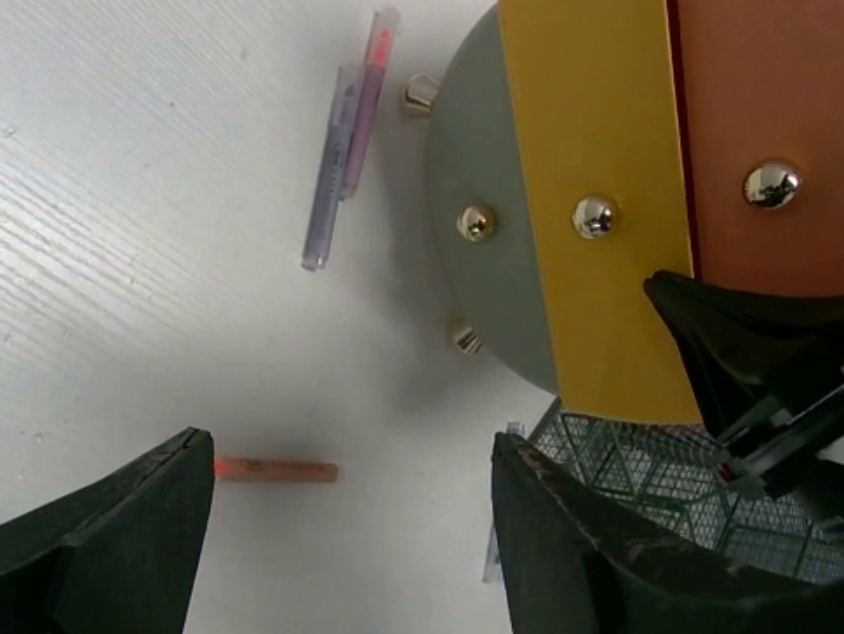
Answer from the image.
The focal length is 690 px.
- Would pulling the brass knob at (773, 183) to the left bring it closer to the centre of the photo? Format: JSON
- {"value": "yes"}
- Would a small pan to the left move the brass knob closer to the edge of the picture? Format: JSON
- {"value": "yes"}
